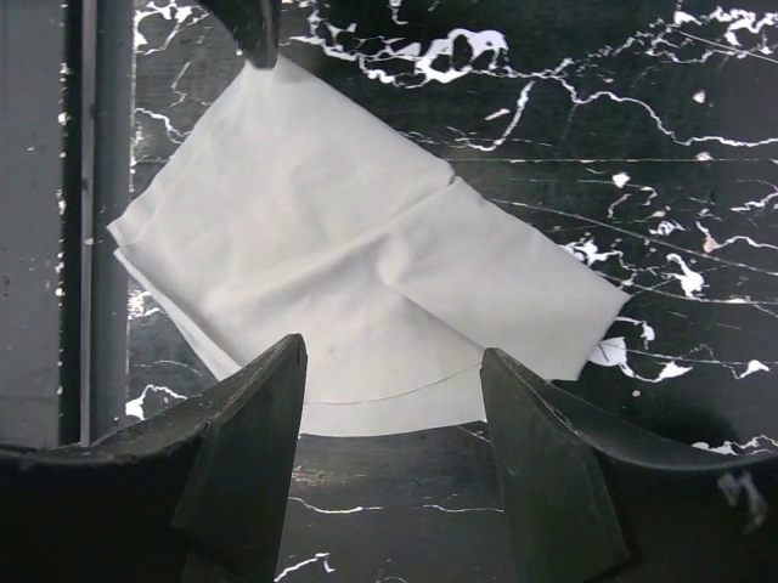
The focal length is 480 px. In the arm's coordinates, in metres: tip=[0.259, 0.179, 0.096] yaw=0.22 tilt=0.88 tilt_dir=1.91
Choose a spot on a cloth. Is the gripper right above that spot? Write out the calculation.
Cloth: at (296, 218)
Going straight down, the gripper lands at: (417, 335)
Offset right in the picture ≈ -0.062 m
Offset up in the picture ≈ 0.060 m
Picture right, in the arm's axes = (cos(yaw), sin(yaw)) = (cos(0.22), sin(0.22)) = (0.976, 0.218)
Picture up, in the arm's axes = (-sin(yaw), cos(yaw)) = (-0.218, 0.976)
Move = offset right × picture right + offset up × picture up = -0.062 × (0.976, 0.218) + 0.060 × (-0.218, 0.976) = (-0.074, 0.045) m
New position = tip + move = (0.259, 0.179) + (-0.074, 0.045) = (0.185, 0.224) m
Length of the move = √((-0.074)² + 0.045²) = 0.087 m
Lined up (within 0.02 m)? 0.087 ≥ 0.02, so no
